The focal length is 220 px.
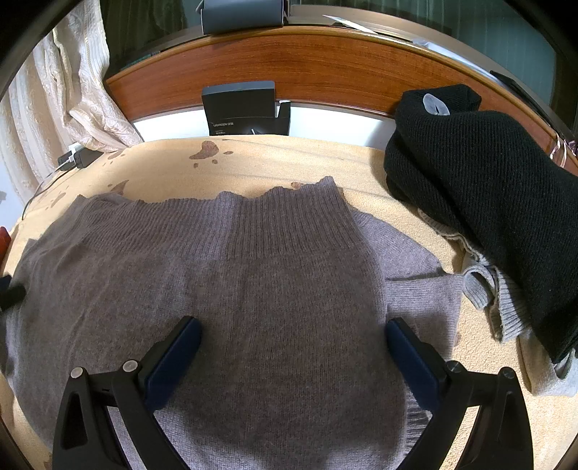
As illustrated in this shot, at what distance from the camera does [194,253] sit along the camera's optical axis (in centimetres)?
13.8

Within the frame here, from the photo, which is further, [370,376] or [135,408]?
[370,376]

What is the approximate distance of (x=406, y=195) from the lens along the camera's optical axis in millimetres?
179

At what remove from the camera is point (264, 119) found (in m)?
0.262

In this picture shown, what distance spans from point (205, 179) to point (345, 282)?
0.605ft

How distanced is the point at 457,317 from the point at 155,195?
28.9 centimetres

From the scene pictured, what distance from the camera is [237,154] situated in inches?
9.96

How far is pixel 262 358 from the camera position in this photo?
9.3 centimetres

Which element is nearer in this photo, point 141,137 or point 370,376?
point 370,376

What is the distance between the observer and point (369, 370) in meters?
0.087

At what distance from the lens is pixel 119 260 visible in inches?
5.13

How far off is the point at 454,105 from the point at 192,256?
30.7 centimetres

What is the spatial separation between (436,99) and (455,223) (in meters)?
0.152

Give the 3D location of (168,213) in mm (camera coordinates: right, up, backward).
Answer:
(-105, 35, -167)

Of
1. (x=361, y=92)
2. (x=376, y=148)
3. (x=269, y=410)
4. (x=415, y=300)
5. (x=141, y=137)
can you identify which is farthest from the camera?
(x=141, y=137)

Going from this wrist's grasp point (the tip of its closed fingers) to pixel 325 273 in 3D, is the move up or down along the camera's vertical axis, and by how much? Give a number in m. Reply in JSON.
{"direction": "up", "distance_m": 0.026}

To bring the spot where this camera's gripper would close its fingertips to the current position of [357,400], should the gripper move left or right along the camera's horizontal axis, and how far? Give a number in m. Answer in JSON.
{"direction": "right", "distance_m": 0.027}

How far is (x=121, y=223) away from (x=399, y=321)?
228mm

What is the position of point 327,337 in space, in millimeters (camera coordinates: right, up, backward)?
(17, -39, -98)

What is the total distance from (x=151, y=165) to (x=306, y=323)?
29.8 centimetres

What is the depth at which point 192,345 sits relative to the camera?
8.9 centimetres

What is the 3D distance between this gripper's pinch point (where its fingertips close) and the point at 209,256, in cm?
6.4

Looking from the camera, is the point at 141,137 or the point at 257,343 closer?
the point at 257,343

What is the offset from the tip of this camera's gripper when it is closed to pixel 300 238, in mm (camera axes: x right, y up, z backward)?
(4, 46, -14)

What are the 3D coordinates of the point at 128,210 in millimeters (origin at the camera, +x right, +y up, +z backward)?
(-161, 42, -172)

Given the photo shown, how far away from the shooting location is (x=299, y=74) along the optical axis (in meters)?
0.215

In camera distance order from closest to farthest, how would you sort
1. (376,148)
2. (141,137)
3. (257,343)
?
(257,343) < (376,148) < (141,137)
